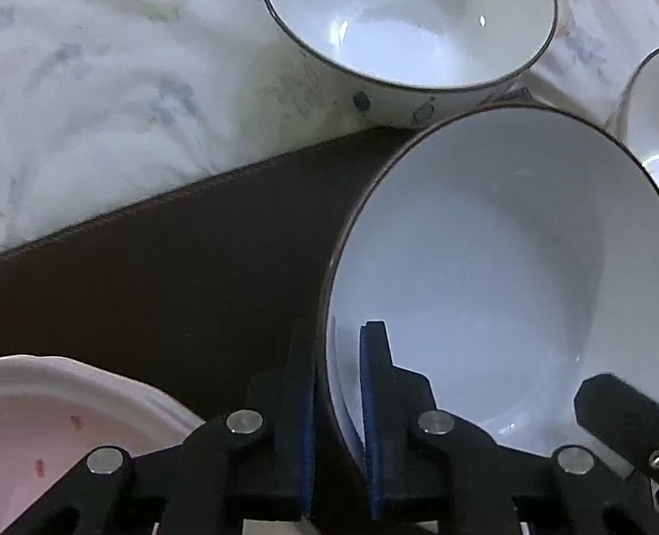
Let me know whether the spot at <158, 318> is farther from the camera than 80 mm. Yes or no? yes
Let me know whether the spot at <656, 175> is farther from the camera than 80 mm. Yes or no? yes
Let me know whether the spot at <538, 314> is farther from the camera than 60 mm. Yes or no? yes
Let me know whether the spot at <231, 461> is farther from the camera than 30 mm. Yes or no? yes
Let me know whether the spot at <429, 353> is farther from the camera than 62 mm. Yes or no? yes
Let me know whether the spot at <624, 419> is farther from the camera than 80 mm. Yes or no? yes
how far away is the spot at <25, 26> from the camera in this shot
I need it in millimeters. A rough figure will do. 189 mm
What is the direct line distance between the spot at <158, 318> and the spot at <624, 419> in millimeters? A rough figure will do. 169 mm
